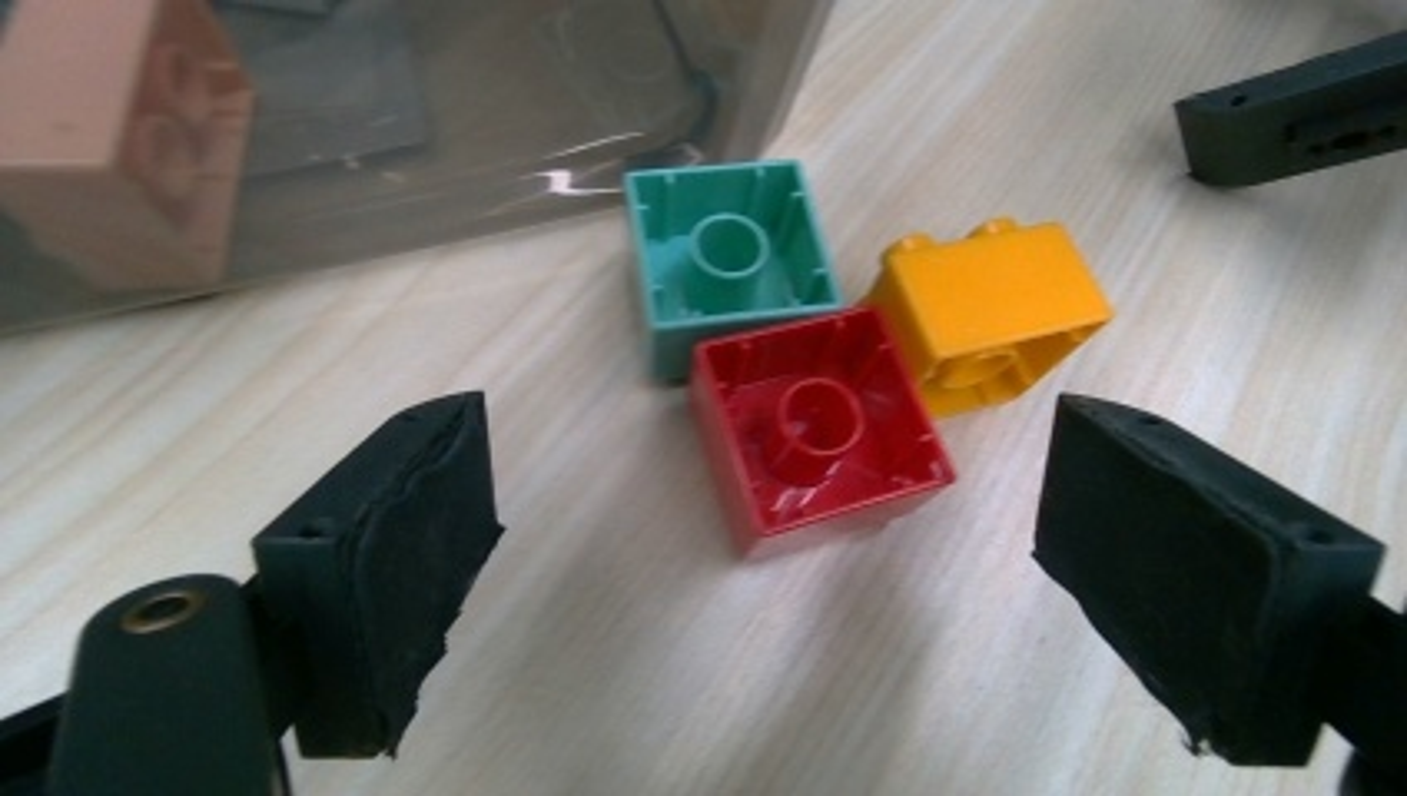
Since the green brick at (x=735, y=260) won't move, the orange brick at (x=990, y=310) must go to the left in the image to meet it.
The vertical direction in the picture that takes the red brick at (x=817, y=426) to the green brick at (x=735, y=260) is up.
